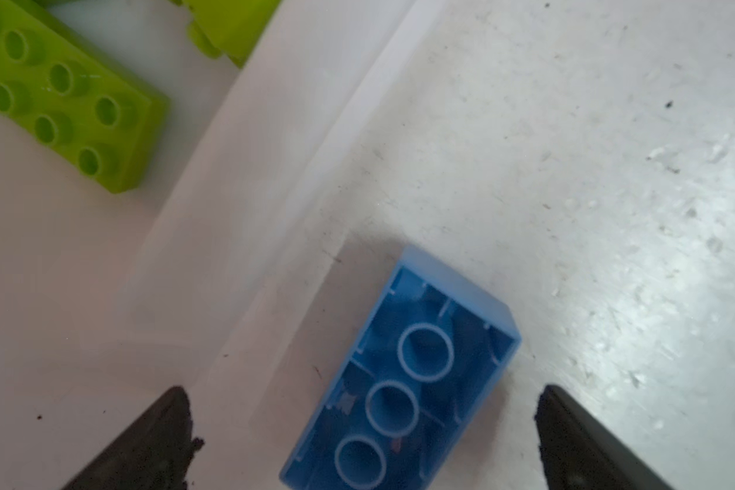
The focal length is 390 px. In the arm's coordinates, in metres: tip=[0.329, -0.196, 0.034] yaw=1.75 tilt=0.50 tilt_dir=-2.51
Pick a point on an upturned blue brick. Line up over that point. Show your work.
Upturned blue brick: at (407, 379)
Going straight down, the gripper lands at: (365, 404)
Gap right in the picture ≈ 0.010 m
Gap up in the picture ≈ 0.006 m
Picture right, in the arm's axes = (cos(yaw), sin(yaw)) = (cos(1.75), sin(1.75)) = (-0.178, 0.984)
Picture up, in the arm's axes = (-sin(yaw), cos(yaw)) = (-0.984, -0.178)
Move = gap right · picture right + gap up · picture up = 0.010 · (-0.178, 0.984) + 0.006 · (-0.984, -0.178) = (-0.008, 0.009) m
Goal = tip + move = (0.329, -0.196) + (-0.008, 0.009) = (0.321, -0.187) m
Length of the move = √((-0.008)² + 0.009²) = 0.012 m
Lined up to begin with (within 0.02 m)? 0.012 < 0.02, so yes
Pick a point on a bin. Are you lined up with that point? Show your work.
Bin: at (304, 87)
Going straight down, the gripper lands at: (365, 404)
Gap right in the picture ≈ -0.008 m
Gap up in the picture ≈ 0.069 m
Picture right, in the arm's axes = (cos(yaw), sin(yaw)) = (cos(1.75), sin(1.75)) = (-0.178, 0.984)
Picture up, in the arm's axes = (-sin(yaw), cos(yaw)) = (-0.984, -0.178)
Move = gap right · picture right + gap up · picture up = -0.008 · (-0.178, 0.984) + 0.069 · (-0.984, -0.178) = (-0.066, -0.020) m
Goal = tip + move = (0.329, -0.196) + (-0.066, -0.020) = (0.263, -0.216) m
Length of the move = √((-0.066)² + (-0.020)²) = 0.069 m
Lined up (within 0.02 m)? 0.069 ≥ 0.02, so no
